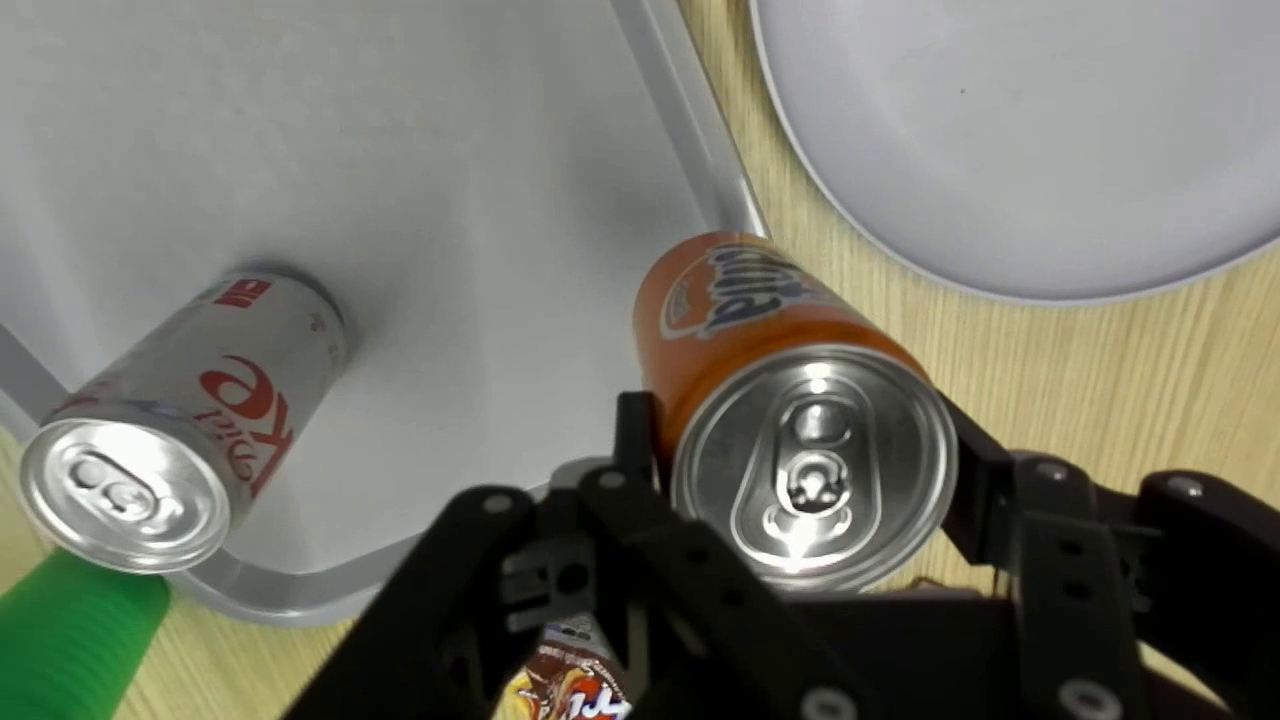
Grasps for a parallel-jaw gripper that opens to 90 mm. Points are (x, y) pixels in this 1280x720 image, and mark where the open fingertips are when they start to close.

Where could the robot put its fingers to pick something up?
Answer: [[60, 354], [296, 503]]

